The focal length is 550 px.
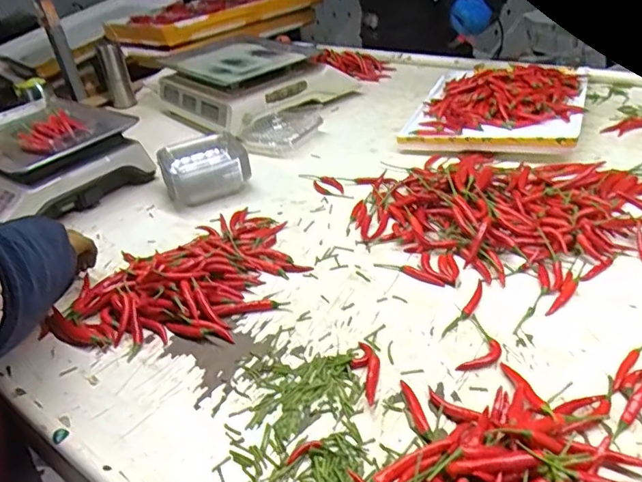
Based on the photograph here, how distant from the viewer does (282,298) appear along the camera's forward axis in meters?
0.687

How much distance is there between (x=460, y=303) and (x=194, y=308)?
318 mm

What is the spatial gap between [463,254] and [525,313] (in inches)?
4.83

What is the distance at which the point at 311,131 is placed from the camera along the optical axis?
111.1cm

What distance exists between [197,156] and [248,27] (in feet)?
3.341

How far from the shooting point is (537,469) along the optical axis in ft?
1.395

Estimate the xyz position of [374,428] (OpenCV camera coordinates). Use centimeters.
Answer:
(5.0, 17.5, 51.2)

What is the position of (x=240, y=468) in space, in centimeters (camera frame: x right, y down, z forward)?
(-7.2, 20.4, 49.3)

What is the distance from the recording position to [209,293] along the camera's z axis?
69.2cm

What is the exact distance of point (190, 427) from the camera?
53.8cm

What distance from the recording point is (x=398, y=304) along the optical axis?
660 millimetres

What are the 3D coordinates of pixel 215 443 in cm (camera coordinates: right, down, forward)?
(-10.0, 19.1, 51.8)

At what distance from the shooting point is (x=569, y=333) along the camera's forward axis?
584mm

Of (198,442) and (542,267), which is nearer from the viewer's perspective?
(198,442)

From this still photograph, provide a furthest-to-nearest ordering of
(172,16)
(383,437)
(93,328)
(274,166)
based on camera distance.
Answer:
(172,16), (274,166), (93,328), (383,437)

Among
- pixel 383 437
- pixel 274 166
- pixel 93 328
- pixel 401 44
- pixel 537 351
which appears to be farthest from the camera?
pixel 401 44

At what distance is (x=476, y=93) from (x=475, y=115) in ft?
0.244

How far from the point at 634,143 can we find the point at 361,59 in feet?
2.661

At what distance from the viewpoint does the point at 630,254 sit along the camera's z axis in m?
0.678

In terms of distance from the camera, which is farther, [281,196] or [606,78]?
[606,78]

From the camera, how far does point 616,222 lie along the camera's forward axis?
0.711 metres

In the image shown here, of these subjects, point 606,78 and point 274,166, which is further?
point 606,78

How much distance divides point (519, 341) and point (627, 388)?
0.108 meters
